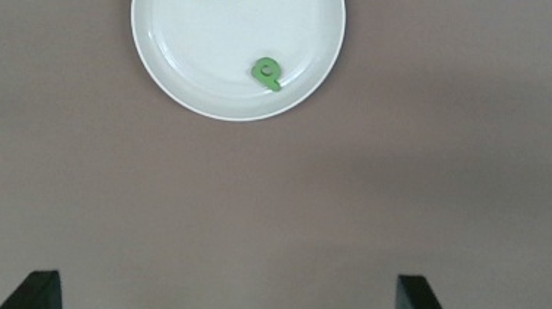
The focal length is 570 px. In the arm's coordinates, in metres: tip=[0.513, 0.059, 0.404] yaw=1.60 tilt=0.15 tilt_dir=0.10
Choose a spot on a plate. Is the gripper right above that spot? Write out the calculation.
Plate: at (240, 56)
Spot straight below the gripper: (251, 34)
Gap right in the picture ≈ -0.012 m
Gap up in the picture ≈ -0.023 m
Picture right, in the arm's axes = (cos(yaw), sin(yaw)) = (cos(1.60), sin(1.60)) = (-0.029, 1.000)
Picture up, in the arm's axes = (-sin(yaw), cos(yaw)) = (-1.000, -0.029)
Move = gap right × picture right + gap up × picture up = -0.012 × (-0.029, 1.000) + (-0.023) × (-1.000, -0.029) = (0.023, -0.011) m
Goal = tip + move = (0.513, 0.059) + (0.023, -0.011) = (0.536, 0.048) m
Distance to move = √(0.023² + (-0.011)²) = 0.025 m
Lined up (within 0.02 m)? 0.025 ≥ 0.02, so no
